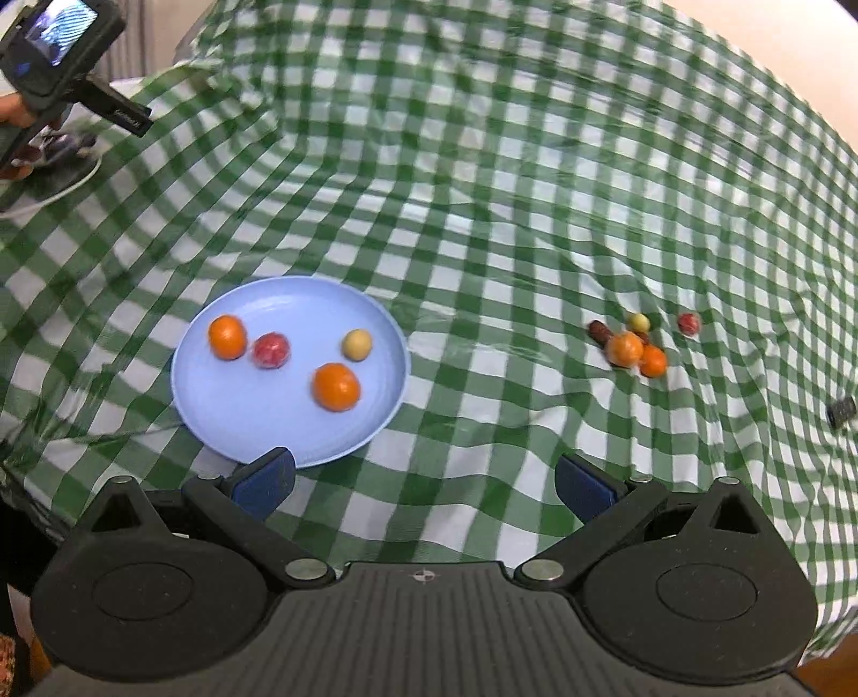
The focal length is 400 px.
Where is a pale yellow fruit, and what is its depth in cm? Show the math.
Pixel: (357, 343)
Endpoints: (357, 329), (357, 362)
Apparent size = 362 − 329 = 33 px
Real size ≈ 2.9 cm
Depth = focal length × real size / apparent size = 400 × 2.9 / 33 = 35.2 cm
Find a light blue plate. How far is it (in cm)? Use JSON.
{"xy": [252, 419], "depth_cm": 29.4}
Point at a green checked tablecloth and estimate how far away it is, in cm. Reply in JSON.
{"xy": [483, 215], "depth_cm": 53.2}
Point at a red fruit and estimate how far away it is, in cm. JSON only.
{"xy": [688, 323], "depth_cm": 46.4}
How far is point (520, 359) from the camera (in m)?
0.39
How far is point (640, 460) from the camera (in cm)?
33.3
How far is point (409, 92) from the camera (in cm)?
51.7
